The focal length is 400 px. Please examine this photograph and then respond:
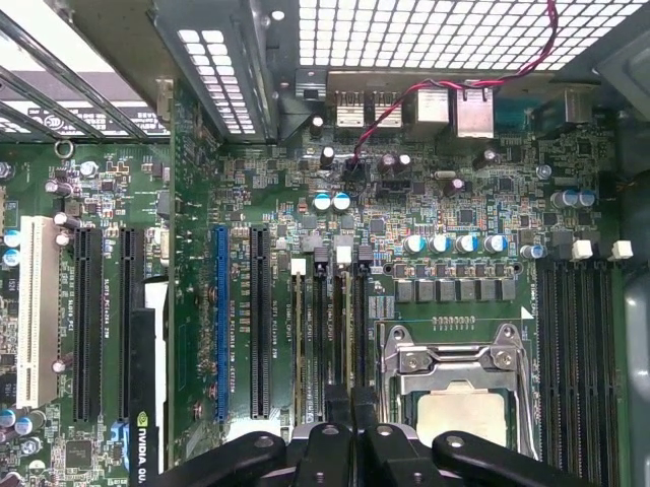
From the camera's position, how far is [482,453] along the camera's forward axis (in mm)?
90

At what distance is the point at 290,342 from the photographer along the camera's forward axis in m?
0.197

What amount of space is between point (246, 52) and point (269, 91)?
4.2 centimetres

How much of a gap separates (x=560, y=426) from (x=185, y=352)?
18.5cm

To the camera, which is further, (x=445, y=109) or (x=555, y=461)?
(x=555, y=461)

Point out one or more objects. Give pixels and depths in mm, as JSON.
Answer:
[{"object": "processor socket", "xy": [457, 391], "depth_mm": 194}]

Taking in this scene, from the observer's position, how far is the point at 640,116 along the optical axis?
19.4 cm

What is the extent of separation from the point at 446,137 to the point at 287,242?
9.1 cm

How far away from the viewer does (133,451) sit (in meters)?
0.125

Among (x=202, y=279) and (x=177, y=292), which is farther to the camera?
(x=202, y=279)

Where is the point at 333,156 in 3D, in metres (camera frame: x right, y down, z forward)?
(0.005, -0.044, 0.193)

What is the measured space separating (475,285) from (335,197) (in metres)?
0.083

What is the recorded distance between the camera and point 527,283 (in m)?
0.204

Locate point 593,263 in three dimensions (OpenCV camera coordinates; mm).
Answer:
(135, 7, 199)

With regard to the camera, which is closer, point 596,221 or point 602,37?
point 602,37

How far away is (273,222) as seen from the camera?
0.200 meters

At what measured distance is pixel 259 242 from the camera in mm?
192

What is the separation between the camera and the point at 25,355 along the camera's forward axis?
0.176m
